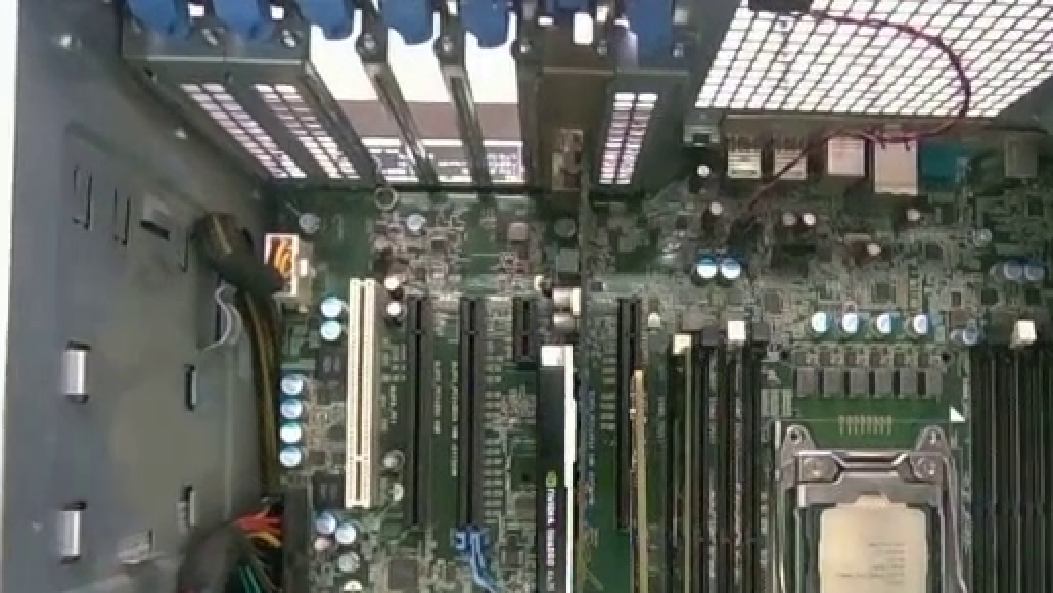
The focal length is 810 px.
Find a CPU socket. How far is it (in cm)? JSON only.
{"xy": [867, 575], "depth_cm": 31.5}
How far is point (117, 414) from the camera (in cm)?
21.1
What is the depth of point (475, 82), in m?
0.23
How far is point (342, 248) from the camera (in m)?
0.32
